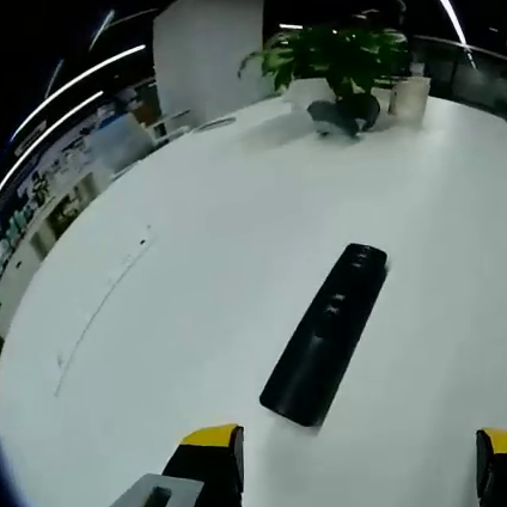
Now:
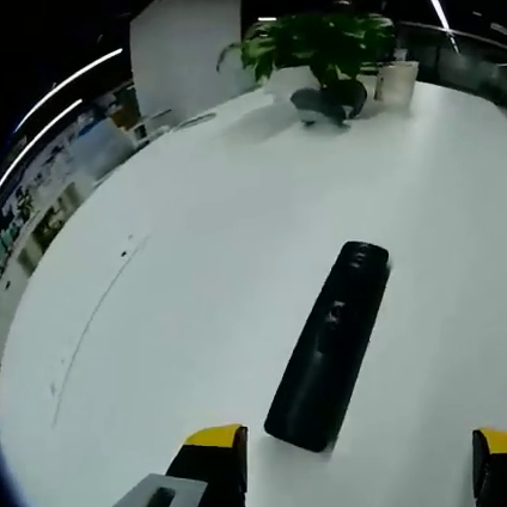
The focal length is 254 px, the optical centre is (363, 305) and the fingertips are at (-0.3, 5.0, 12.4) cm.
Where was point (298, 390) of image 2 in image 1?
[295, 369]
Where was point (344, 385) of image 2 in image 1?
[338, 368]
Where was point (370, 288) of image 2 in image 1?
[367, 286]
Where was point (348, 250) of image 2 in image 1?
[350, 251]
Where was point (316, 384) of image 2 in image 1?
[313, 364]
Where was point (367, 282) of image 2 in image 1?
[366, 280]
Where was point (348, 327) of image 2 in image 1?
[345, 318]
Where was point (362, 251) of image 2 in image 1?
[363, 253]
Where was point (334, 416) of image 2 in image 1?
[325, 392]
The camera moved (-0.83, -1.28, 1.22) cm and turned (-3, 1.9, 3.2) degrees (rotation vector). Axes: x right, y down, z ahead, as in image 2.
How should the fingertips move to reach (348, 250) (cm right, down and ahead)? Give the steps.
Same point in image 1: (350, 251)
Lens distortion: small
With the camera's turn undone = (350, 251) rotated by (3, -1.9, -3.2) degrees = (338, 238)
Parallax in y = 238 − 250 = -12 px
Pixels from centre = 238 − 305 = -67 px
Depth = (focal length × move down − pixels from centre × move ahead) / parallax = (254 × (-1.28) − (-67) × 1.22) / (-12) = (-325.12 − (-81.74)) / (-12) = -243.38 / (-12) = 20.3 cm
Right of the camera = (x − centre x) × depth / focal length = (348 − 363) × 20.3 / 254 = -1.2 cm
Down from the camera = (y − centre y) × depth / focal length = (250 − 305) × 20.3 / 254 = -4.4 cm
From the fingertips = (right, down, depth) − fingertips = (-1.2, -4.4, 20.3) − (-0.3, 5.0, 12.4) = (-0.9, -9.4, 7.9) cm
Would the fingertips close on that exact spot? no
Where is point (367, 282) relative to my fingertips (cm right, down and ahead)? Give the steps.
Same point in image 1: (366, 280)
Lens distortion: small
With the camera's turn undone = (366, 280) rotated by (3, -1.9, -3.2) degrees = (356, 267)
Parallax in y = 267 − 282 = -15 px
Pixels from centre = 267 − 305 = -38 px
Depth = (focal length × move down − pixels from centre × move ahead) / parallax = (254 × (-1.28) − (-38) × 1.22) / (-15) = (-325.12 − (-46.36)) / (-15) = -278.76 / (-15) = 18.6 cm
Right of the camera = (x − centre x) × depth / focal length = (367 − 363) × 18.6 / 254 = 0.3 cm
Down from the camera = (y − centre y) × depth / focal length = (282 − 305) × 18.6 / 254 = -1.7 cm
From the fingertips = (right, down, depth) − fingertips = (0.3, -1.7, 18.6) − (-0.3, 5.0, 12.4) = (0.6, -6.7, 6.2) cm
Would the fingertips close on that exact spot? no
